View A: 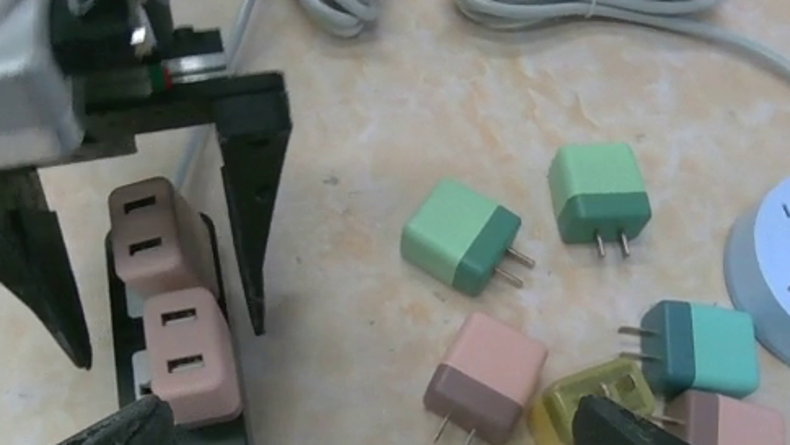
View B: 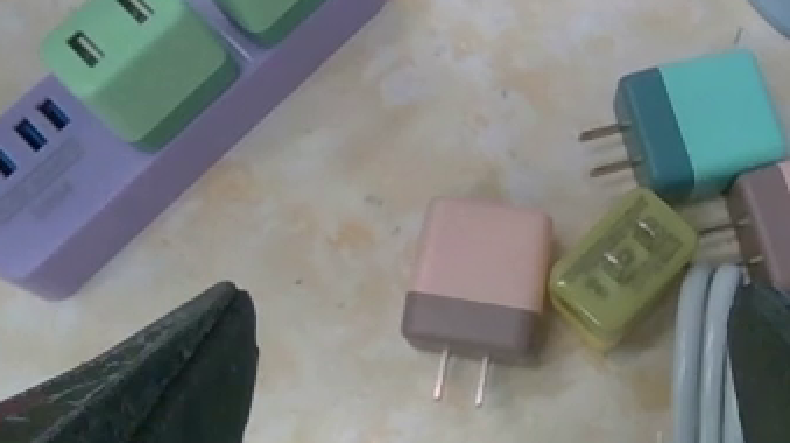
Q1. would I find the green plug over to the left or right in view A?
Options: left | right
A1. right

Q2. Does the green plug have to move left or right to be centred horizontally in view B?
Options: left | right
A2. right

